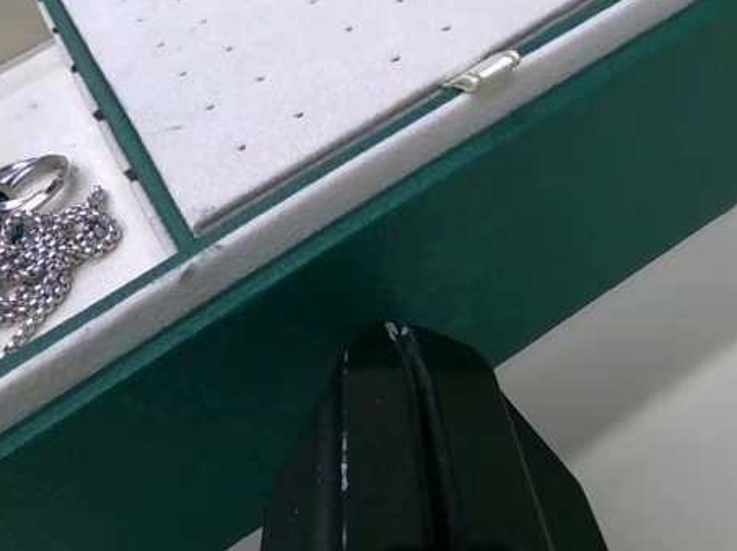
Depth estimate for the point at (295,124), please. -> approx. 9.2cm
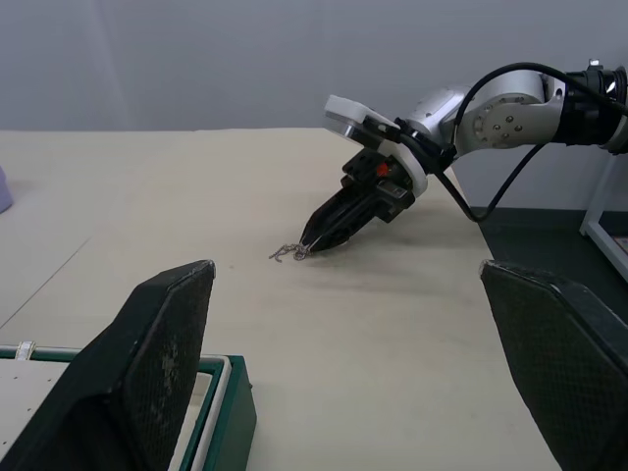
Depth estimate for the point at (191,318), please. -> approx. 8.4cm
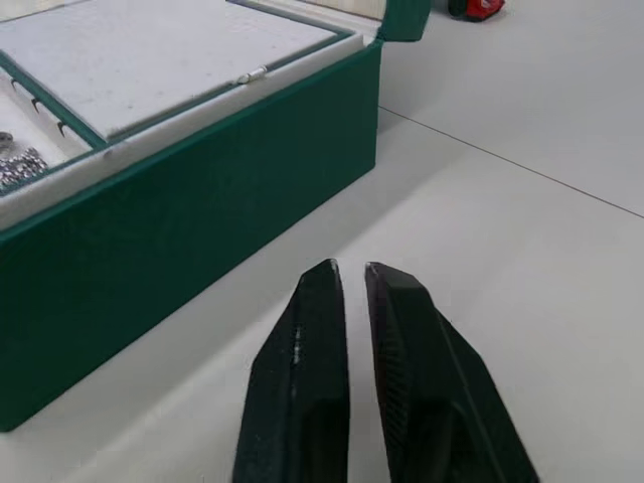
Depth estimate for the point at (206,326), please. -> approx. 13.6cm
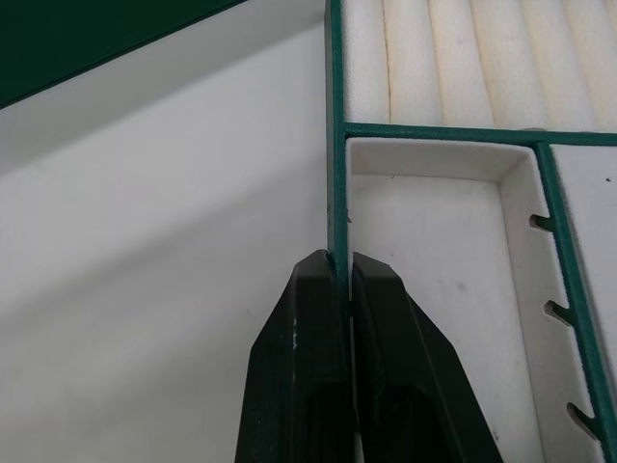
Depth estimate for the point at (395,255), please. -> approx. 10.5cm
